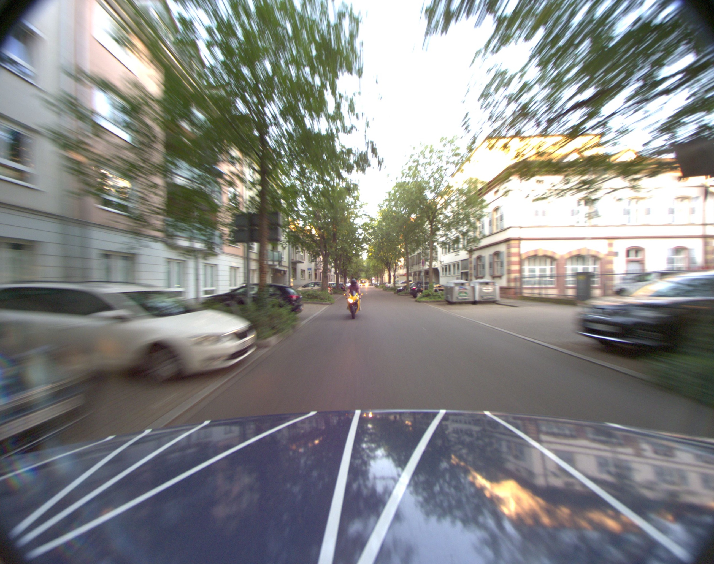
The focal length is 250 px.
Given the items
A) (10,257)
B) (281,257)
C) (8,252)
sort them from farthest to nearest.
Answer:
(281,257) > (8,252) > (10,257)

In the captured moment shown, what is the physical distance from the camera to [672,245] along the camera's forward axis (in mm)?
18139

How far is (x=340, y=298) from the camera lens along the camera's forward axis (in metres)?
25.6

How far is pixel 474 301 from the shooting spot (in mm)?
15990

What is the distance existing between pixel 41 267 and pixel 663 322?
47.3 ft

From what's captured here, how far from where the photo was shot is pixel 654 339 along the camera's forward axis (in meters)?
4.26

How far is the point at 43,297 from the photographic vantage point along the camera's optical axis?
396 centimetres

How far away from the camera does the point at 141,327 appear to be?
3.91 meters

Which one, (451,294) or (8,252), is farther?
(451,294)

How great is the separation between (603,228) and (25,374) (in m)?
26.7

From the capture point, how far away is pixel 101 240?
8.59m

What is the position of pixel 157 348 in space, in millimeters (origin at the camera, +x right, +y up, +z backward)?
(-2936, -937, -3673)

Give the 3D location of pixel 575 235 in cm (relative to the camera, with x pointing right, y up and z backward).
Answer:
(1577, 354, -1819)

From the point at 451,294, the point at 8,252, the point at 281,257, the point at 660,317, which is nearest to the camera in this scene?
the point at 660,317

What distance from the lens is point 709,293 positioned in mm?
3520

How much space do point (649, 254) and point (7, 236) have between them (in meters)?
32.2

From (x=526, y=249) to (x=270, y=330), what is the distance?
18989 millimetres

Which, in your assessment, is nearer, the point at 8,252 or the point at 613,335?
the point at 613,335

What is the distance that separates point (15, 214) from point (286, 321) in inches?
289

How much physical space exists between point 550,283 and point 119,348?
23769mm

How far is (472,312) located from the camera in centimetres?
1279

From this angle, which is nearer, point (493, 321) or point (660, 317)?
point (660, 317)

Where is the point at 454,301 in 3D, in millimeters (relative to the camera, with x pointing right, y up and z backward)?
(6097, -1045, -15872)
